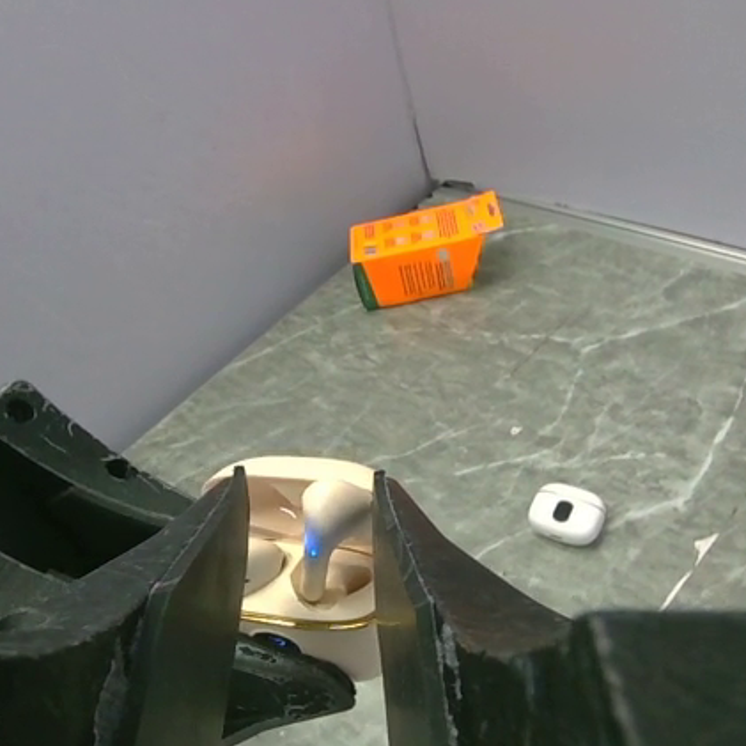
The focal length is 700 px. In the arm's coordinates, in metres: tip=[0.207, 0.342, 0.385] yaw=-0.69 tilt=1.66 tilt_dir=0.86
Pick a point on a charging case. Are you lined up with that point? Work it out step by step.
Charging case: pixel (337, 628)
Spot straight below the gripper: (316, 510)
Gap right in the image ≈ 0.000 m
Gap up in the image ≈ -0.018 m
Image right, in the arm's axes = (cos(yaw), sin(yaw)) = (cos(-0.69), sin(-0.69)) = (0.771, -0.637)
Image up, in the arm's axes = (-sin(yaw), cos(yaw)) = (0.637, 0.771)
Move = gap right · image right + gap up · image up = 0.000 · (0.771, -0.637) + (-0.018) · (0.637, 0.771) = (-0.011, -0.014) m
Goal = tip + move = (0.207, 0.342) + (-0.011, -0.014) = (0.196, 0.328) m
Length of the move = √((-0.011)² + (-0.014)²) = 0.018 m
Lined up (within 0.02 m)? 0.018 < 0.02, so yes
